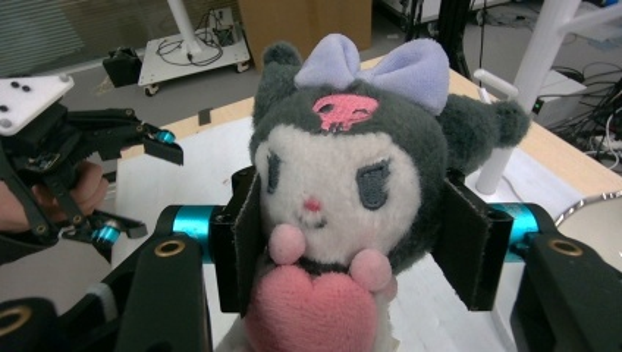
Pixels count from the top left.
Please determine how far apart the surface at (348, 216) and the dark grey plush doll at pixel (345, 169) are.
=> 0.4 inches
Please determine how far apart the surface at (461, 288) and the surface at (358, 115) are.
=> 1.9 inches
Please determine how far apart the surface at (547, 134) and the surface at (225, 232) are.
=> 19.7 inches
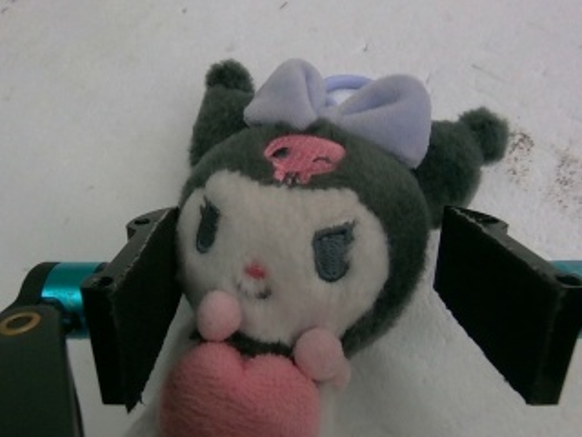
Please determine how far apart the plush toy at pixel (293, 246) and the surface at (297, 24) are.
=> 5.0 inches
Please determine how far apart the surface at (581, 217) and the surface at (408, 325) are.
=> 2.7 inches
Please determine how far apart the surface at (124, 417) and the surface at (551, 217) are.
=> 5.9 inches
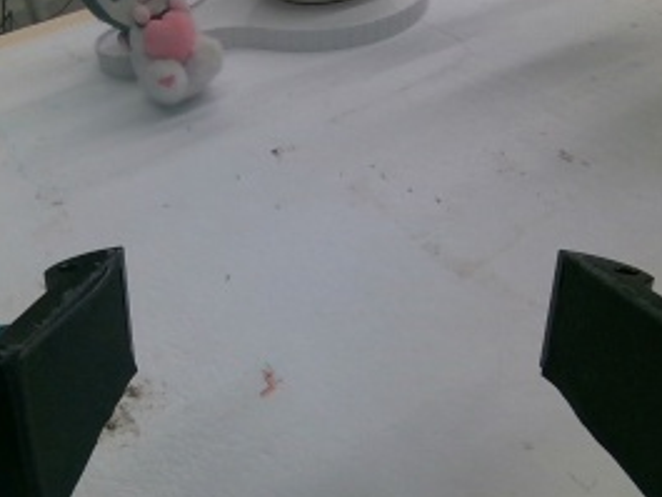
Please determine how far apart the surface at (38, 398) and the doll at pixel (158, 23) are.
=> 10.5 inches
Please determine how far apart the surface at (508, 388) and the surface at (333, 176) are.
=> 5.2 inches
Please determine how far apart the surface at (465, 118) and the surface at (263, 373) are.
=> 7.4 inches
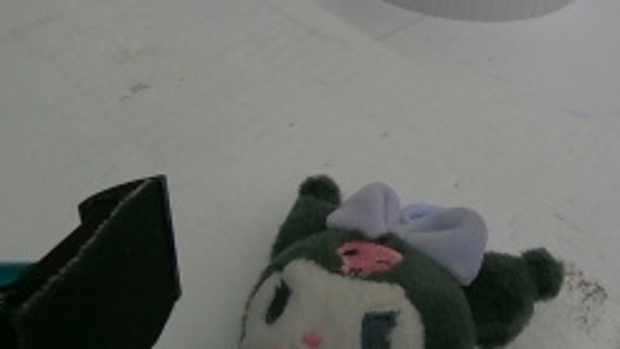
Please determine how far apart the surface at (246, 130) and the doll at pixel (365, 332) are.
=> 6.0 inches
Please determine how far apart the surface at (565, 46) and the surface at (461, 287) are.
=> 8.1 inches
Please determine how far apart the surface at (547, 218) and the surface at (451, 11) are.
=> 6.2 inches
